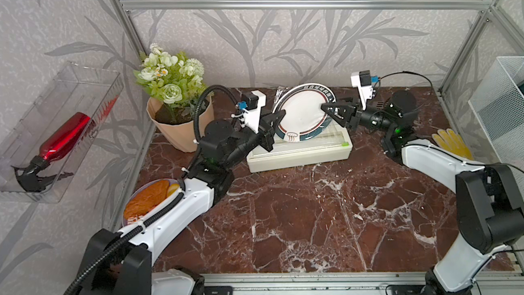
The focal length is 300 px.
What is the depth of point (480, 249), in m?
0.488
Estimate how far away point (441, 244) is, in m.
0.854
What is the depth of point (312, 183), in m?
0.970
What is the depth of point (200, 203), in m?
0.565
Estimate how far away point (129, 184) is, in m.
1.012
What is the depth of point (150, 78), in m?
0.837
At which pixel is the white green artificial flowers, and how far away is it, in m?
(172, 79), 0.869 m
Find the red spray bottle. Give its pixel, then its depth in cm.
(32, 177), 59.6 cm
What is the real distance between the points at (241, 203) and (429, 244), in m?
0.560
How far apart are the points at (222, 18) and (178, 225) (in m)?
0.735
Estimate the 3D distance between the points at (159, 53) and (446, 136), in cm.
101.0
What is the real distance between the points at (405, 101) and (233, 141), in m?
0.396
